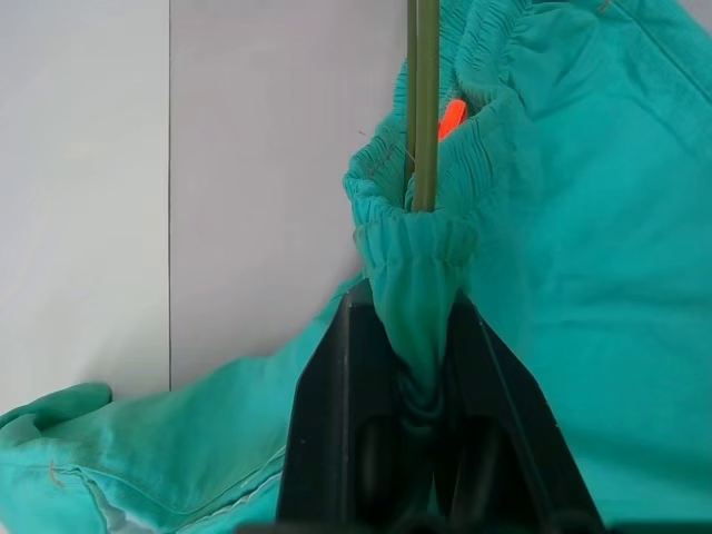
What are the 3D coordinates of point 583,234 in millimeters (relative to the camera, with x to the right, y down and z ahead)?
(102, -15, 193)

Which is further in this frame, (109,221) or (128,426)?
(109,221)

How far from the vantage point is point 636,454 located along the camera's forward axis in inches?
6.95

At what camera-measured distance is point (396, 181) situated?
95 mm

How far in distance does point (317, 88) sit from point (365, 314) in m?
0.221

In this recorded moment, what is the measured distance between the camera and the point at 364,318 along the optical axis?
6.7 cm

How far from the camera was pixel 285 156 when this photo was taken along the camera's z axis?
25.3cm

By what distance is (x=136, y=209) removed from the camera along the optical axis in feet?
0.914

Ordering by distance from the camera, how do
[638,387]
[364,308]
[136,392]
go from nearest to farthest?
[364,308]
[638,387]
[136,392]

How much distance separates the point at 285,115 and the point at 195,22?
111 mm

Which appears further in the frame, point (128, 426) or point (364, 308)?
point (128, 426)

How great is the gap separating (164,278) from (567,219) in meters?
0.222

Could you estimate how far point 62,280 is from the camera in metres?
0.285

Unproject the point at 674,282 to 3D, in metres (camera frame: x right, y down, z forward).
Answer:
(0.138, 0.006, 0.185)

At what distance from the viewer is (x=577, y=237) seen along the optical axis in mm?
193

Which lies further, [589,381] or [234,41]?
[234,41]

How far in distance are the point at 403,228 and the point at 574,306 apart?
15.6 cm

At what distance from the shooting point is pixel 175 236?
0.870 ft

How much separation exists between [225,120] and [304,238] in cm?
9.9

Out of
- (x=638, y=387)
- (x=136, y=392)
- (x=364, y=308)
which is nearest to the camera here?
(x=364, y=308)

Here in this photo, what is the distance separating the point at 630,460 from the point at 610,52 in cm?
17.9

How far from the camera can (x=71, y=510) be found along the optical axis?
19.6cm

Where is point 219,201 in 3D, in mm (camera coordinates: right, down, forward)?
(-80, -40, 261)
